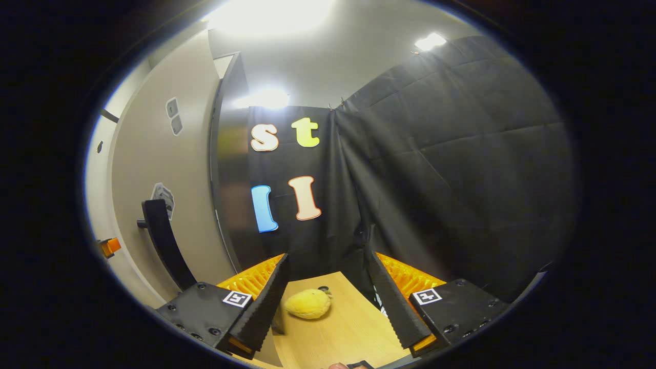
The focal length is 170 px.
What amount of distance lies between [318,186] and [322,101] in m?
0.976

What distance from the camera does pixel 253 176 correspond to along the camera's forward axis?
87.5 centimetres

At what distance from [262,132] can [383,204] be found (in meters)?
0.911

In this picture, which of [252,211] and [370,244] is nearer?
[252,211]

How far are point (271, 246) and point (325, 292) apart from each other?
0.427 metres

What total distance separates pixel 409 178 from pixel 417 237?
1.029 ft

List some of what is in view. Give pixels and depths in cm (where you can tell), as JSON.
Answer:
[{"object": "dark bar handle", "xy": [164, 245]}, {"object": "cabinet door", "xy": [154, 169]}, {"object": "yellow plush toy", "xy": [307, 303], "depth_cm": 45.6}, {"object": "light wooden floor", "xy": [333, 333]}, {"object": "black cloth wall", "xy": [451, 179], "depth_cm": 48.4}]

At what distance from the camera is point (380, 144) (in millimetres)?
829

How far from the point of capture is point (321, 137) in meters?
1.205

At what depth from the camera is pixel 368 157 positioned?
93.0cm

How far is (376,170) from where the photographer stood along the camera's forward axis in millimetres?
872

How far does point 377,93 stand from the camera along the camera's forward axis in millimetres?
792

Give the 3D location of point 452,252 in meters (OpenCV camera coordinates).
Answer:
(0.494, 0.292, 0.460)

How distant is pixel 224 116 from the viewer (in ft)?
0.946

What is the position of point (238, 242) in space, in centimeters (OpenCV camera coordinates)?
(-21.0, 14.4, 31.9)

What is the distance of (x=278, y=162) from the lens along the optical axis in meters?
0.984

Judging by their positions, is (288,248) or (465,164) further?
(288,248)

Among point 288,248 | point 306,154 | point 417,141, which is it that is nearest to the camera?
point 417,141
